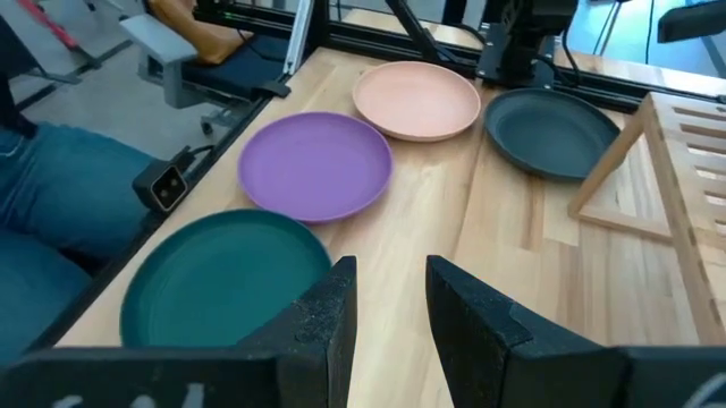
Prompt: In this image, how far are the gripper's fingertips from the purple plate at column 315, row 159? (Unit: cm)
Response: approx. 41.0 centimetres

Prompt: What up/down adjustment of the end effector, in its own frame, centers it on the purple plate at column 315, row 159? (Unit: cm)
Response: down 6.0 centimetres

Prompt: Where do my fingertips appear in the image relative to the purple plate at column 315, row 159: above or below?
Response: below

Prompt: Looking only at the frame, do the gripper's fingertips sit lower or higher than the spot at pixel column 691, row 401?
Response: higher

